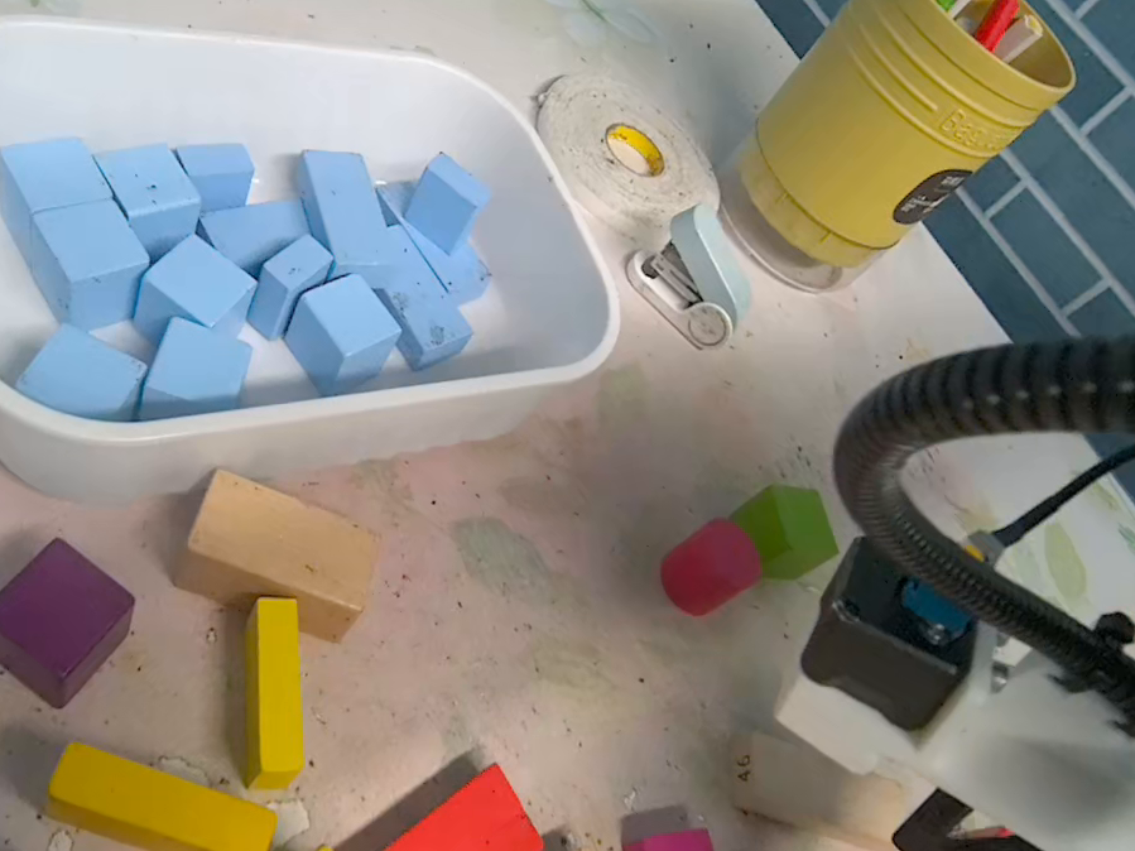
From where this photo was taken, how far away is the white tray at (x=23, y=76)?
29.9cm

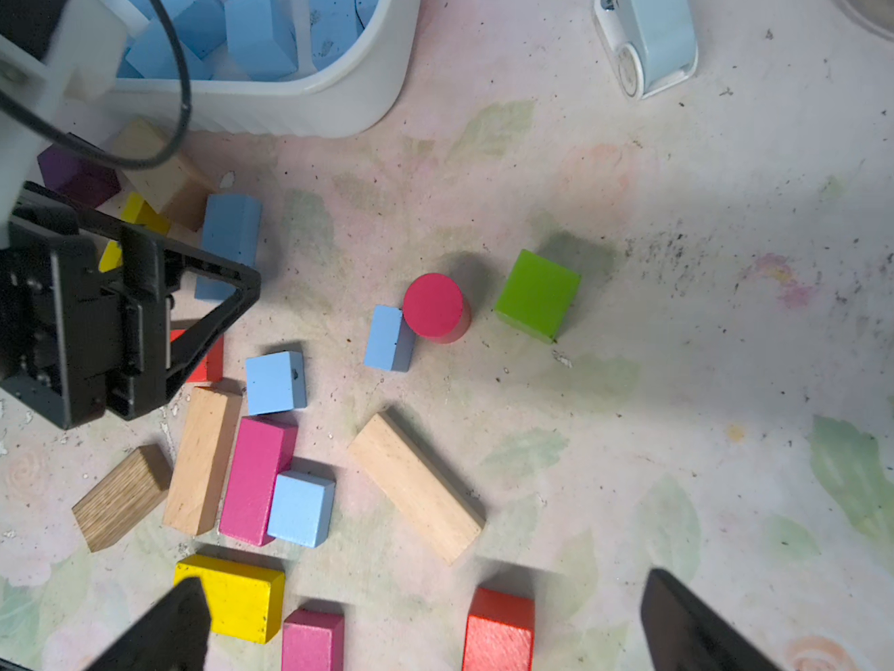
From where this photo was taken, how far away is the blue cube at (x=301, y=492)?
24.0cm

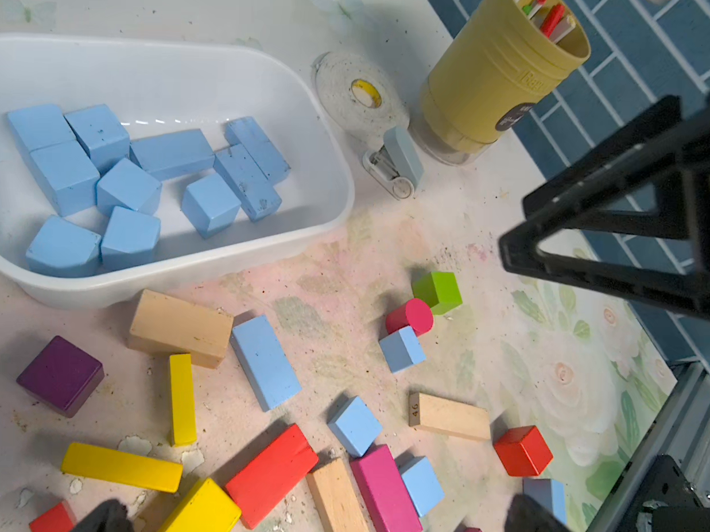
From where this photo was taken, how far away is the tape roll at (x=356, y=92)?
45.5cm

